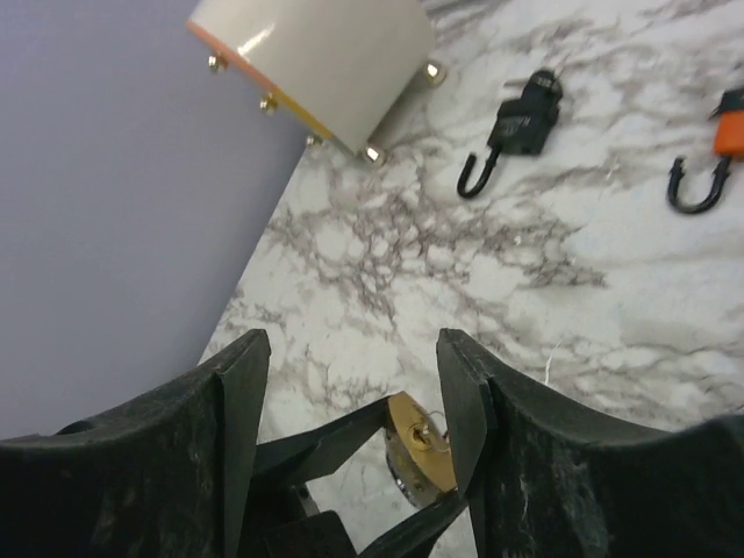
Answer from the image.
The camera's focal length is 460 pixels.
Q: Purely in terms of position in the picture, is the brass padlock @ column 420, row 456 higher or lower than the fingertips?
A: lower
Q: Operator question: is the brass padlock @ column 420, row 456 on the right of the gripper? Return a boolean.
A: true
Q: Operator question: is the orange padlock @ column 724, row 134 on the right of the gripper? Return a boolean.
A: true
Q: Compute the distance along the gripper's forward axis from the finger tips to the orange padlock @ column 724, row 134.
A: 18.0 centimetres
